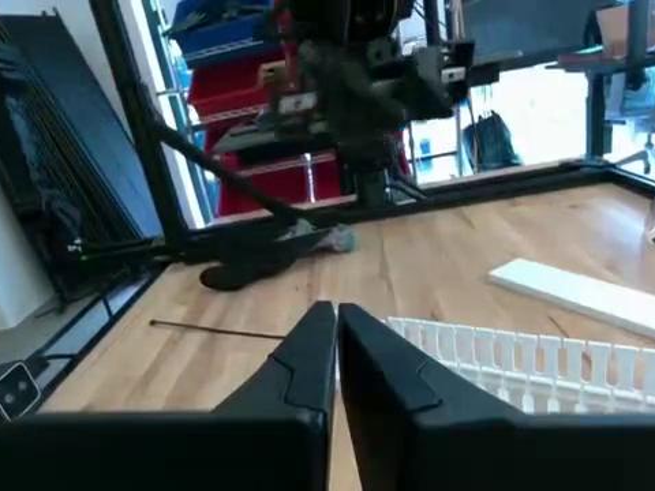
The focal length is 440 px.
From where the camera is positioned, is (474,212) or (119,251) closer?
(474,212)

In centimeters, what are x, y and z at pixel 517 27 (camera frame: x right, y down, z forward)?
(95.4, -109.4, 229.1)

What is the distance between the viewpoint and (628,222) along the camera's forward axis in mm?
542

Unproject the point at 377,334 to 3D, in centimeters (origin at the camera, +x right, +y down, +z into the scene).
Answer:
(0.9, 1.7, 8.5)

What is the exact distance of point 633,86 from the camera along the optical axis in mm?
2113

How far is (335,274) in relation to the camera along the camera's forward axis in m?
0.561

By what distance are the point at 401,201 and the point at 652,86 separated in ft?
6.597

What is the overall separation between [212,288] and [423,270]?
0.923 ft

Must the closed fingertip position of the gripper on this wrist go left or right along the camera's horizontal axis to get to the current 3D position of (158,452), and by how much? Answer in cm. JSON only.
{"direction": "left", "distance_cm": 1.6}

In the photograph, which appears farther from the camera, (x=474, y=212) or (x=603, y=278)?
(x=474, y=212)

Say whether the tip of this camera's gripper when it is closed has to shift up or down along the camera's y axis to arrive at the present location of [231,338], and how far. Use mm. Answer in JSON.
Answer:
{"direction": "down", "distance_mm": 80}

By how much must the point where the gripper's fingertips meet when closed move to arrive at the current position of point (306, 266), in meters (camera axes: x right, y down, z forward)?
(-0.032, 0.010, 0.494)

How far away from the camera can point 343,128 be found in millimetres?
358

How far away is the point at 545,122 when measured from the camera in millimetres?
2720

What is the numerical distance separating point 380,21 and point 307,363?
0.374 metres

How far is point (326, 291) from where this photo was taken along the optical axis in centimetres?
52.6

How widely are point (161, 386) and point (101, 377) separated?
84 millimetres

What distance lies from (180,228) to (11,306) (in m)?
2.821

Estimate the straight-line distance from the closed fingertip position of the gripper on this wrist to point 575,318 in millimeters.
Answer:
353

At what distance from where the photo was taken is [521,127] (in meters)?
2.769

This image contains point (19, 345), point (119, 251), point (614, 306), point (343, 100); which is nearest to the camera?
point (343, 100)

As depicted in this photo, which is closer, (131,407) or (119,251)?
(131,407)

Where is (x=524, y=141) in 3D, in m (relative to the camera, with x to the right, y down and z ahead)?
(1.198, -0.636, 2.787)

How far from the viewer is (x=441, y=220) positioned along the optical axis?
2.205 feet

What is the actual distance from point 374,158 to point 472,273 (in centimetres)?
30.1

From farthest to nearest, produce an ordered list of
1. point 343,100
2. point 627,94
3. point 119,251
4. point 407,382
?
point 627,94
point 119,251
point 343,100
point 407,382

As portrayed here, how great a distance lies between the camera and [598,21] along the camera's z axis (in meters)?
2.083
